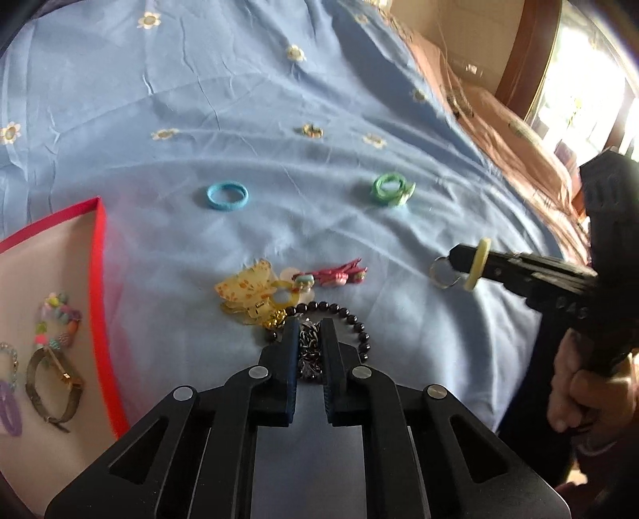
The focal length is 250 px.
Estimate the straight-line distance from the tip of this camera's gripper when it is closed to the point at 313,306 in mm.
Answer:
38

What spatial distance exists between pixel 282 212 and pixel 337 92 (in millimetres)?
397

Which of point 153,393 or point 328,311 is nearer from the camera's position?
point 153,393

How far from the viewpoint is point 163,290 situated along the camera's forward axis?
16.0 cm

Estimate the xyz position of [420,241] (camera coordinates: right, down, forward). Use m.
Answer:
(0.110, -0.021, 0.224)

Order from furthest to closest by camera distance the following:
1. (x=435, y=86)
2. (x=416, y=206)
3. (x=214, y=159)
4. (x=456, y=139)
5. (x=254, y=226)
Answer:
(x=435, y=86)
(x=456, y=139)
(x=416, y=206)
(x=214, y=159)
(x=254, y=226)

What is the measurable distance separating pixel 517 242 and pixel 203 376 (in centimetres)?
41.1

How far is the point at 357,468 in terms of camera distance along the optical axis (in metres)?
0.102

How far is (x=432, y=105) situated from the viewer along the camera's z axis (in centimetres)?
45.8

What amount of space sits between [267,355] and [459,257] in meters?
0.139

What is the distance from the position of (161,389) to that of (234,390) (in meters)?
0.089

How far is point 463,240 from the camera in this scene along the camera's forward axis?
238 mm

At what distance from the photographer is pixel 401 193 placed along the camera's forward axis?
0.251 meters

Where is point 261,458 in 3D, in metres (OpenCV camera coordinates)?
(-0.025, 0.107, 0.102)

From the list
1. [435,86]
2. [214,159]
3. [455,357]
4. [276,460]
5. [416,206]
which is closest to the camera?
[276,460]

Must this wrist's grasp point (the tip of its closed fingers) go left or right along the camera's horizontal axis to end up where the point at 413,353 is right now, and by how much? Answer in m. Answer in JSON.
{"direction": "right", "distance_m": 0.073}

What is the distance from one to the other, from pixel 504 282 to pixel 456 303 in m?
0.070

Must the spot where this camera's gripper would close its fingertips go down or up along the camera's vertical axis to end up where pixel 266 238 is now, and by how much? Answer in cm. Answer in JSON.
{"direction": "up", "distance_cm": 5.6}

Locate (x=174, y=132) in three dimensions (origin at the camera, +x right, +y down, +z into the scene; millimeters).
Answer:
(-196, -191, 284)

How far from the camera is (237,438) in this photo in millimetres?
50

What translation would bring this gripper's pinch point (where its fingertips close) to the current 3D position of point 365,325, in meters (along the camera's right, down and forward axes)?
(0.040, 0.009, 0.035)

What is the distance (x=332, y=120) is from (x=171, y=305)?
405 mm

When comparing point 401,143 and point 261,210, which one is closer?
point 261,210

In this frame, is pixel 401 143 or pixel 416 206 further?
pixel 401 143

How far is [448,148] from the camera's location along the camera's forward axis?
456 mm

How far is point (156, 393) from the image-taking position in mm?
114

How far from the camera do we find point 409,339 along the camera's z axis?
15.9cm
